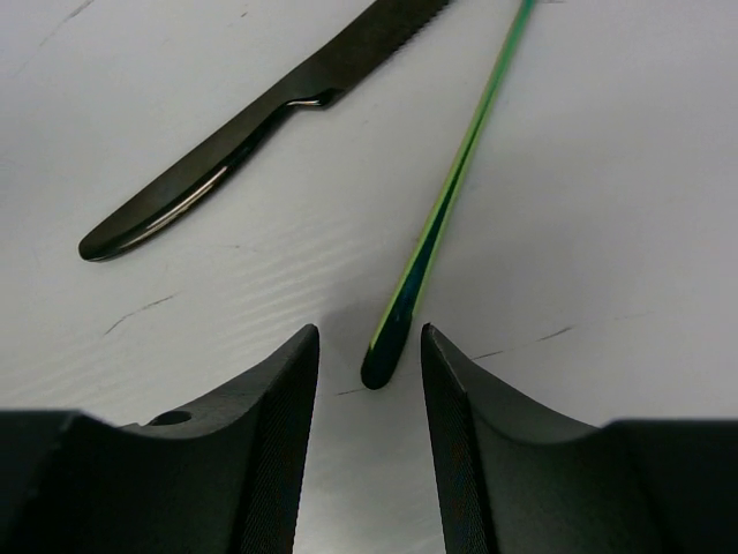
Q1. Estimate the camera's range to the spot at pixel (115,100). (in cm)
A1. about 17.3 centimeters

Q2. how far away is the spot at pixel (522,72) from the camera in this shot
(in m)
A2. about 0.157 meters

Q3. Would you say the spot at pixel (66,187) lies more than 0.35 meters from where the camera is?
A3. no

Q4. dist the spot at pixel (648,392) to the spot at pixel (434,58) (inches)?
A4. about 5.3 inches

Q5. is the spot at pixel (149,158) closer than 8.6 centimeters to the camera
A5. no

